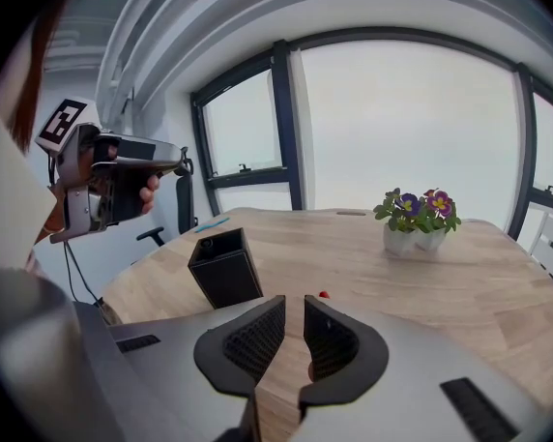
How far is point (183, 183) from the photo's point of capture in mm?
907

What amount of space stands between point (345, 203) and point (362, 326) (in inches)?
37.23

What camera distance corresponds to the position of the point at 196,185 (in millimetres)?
1278

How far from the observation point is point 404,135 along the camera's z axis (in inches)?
21.94

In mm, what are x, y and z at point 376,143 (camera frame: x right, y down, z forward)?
(552, -448, 657)

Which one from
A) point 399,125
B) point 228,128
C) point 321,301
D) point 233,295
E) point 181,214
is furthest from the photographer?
point 228,128

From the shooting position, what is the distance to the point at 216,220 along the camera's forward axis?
0.749 metres

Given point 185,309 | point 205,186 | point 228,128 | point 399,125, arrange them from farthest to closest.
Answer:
point 205,186 > point 228,128 > point 399,125 > point 185,309

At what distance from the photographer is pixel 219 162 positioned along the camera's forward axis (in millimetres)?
1278

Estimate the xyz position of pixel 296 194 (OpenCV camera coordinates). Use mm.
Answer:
(127, -171, 933)

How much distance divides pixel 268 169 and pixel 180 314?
969 millimetres

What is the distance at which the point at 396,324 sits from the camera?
0.053 meters

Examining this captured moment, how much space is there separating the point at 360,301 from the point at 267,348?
196 millimetres

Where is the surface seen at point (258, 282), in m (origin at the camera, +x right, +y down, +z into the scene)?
(-0.031, 0.101, 0.228)

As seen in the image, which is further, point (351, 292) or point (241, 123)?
point (241, 123)

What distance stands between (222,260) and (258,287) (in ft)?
0.257

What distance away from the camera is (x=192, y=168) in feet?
3.130

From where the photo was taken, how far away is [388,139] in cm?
61.5

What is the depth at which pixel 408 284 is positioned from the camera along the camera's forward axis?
0.192 meters

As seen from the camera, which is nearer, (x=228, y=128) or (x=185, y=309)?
(x=185, y=309)

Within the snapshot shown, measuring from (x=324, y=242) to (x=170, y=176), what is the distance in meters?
1.426

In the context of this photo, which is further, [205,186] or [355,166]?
[205,186]

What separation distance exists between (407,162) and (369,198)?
313 millimetres
